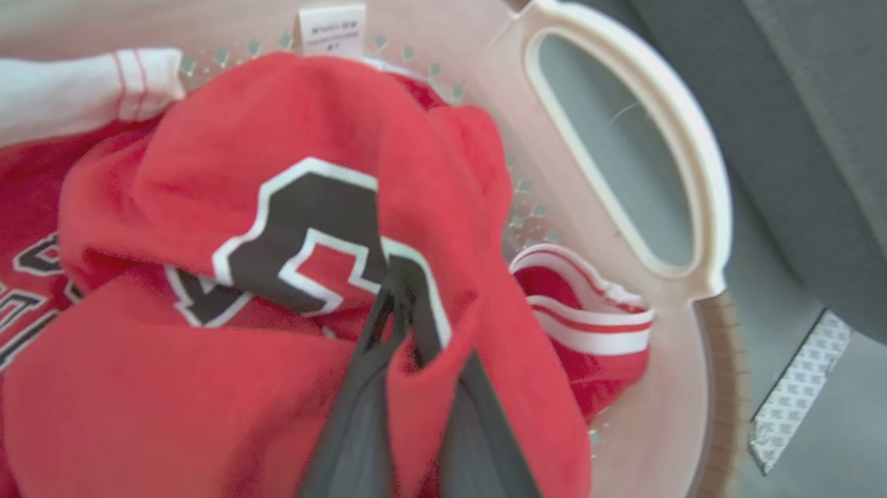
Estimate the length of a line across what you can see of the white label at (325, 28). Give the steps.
Actual size: about 2.6 cm
Opposite edges: (300, 27), (364, 31)
Size in pixels = sqrt((364 - 300)^2 + (31 - 27)^2) = 64 px
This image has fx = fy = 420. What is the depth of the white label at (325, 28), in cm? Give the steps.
Depth = focal length * actual size / size in pixels = 420 * 2.6 / 64 = 17.1 cm
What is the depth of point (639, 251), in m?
0.148
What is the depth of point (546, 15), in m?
0.134
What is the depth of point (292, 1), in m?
0.157
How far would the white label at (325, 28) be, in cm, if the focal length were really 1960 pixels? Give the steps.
Depth = focal length * actual size / size in pixels = 1960 * 2.6 / 64 = 79.6 cm
